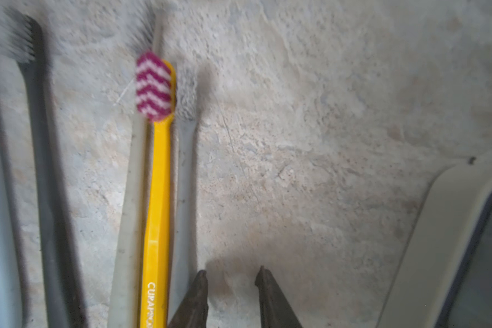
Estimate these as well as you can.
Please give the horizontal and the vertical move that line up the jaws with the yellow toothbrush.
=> Left 3.3cm, then up 8.8cm.
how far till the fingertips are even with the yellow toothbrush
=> Roughly 2.5cm.
